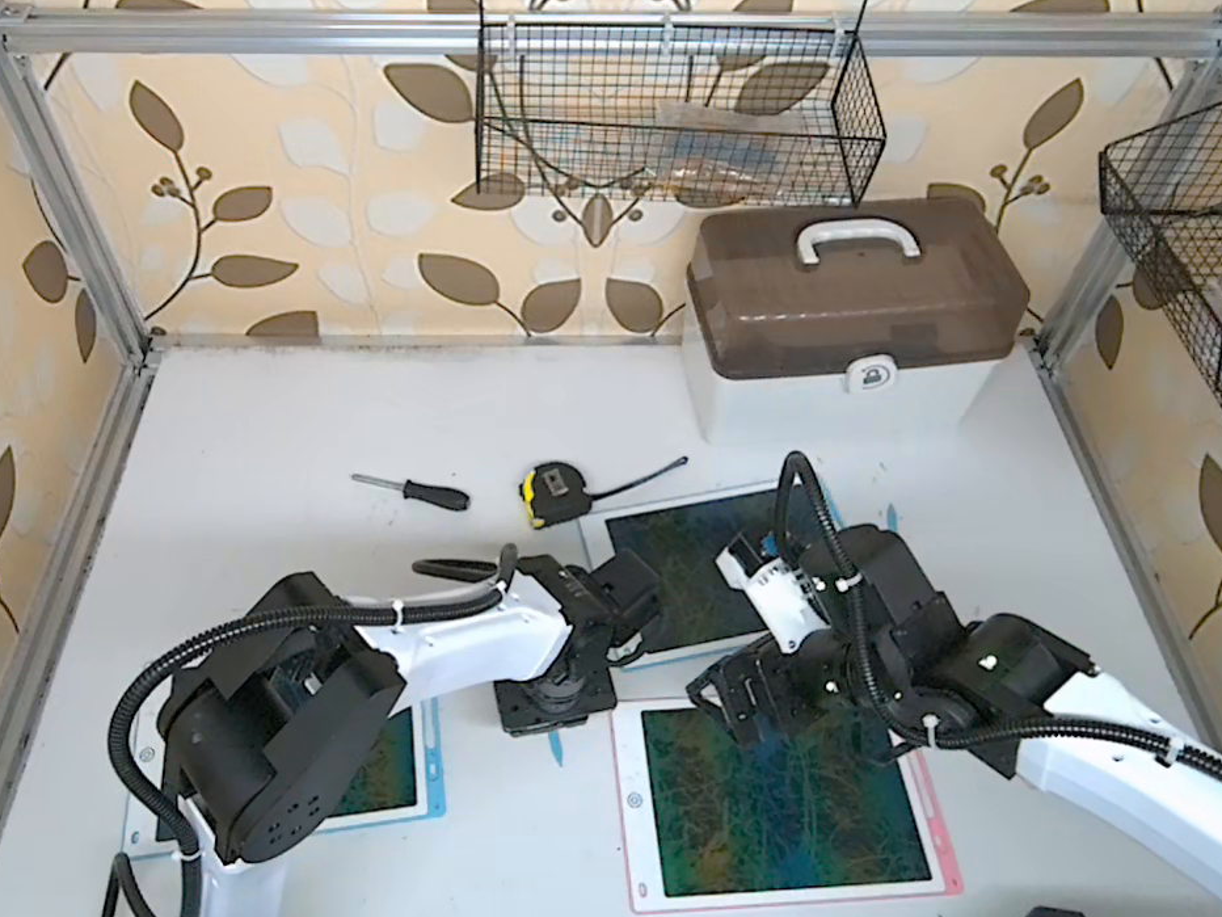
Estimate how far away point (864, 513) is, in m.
1.067
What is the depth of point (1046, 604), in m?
0.997
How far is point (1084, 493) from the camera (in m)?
1.092
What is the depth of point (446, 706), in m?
0.929
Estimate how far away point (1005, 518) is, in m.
1.059
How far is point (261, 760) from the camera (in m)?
0.496
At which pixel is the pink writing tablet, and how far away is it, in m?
(813, 808), 0.865 m
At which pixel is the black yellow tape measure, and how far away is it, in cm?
(553, 491), 104.8 cm
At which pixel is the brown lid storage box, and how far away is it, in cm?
(805, 335), 109.2 cm
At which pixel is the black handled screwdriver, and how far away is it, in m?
(454, 500), 1.061 m
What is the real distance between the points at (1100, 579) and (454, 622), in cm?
78.2
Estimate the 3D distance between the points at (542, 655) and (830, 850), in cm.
38.4
